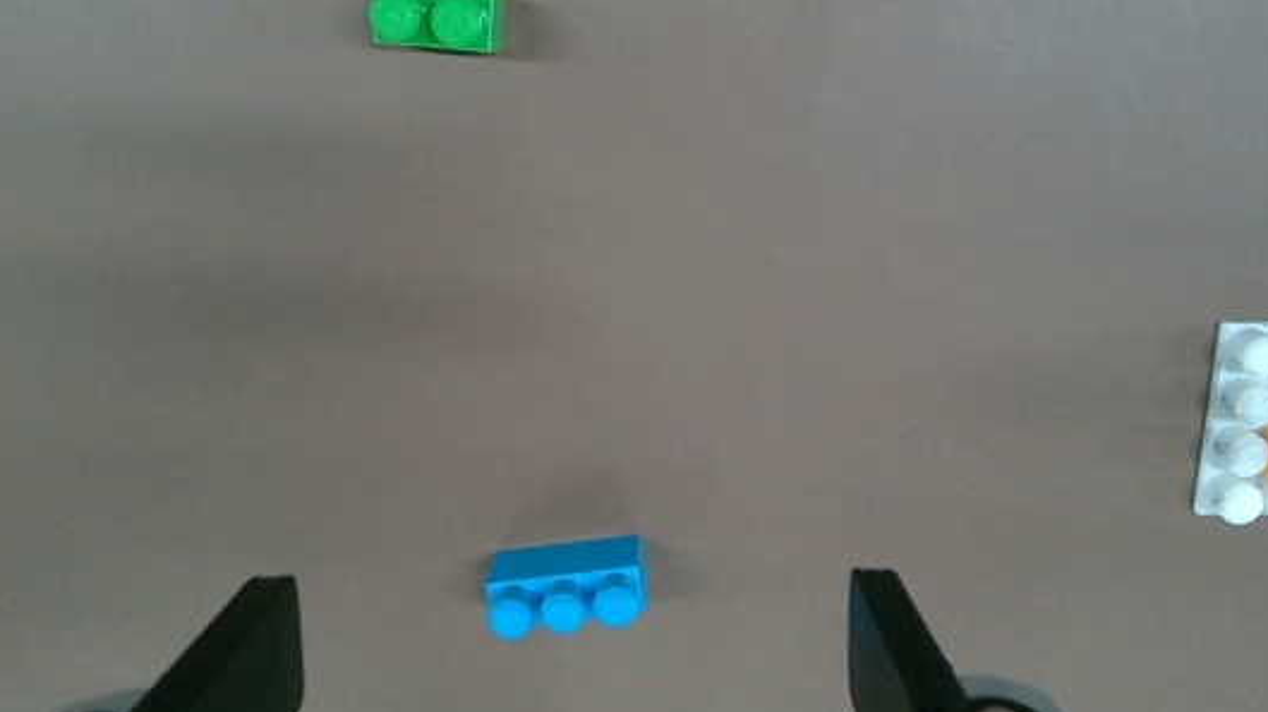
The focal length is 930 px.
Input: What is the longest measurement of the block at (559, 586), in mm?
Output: It's 94mm long.
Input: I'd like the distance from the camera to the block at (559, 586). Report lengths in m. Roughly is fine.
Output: Maybe 0.56m.
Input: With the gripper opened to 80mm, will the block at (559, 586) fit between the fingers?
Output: Yes.
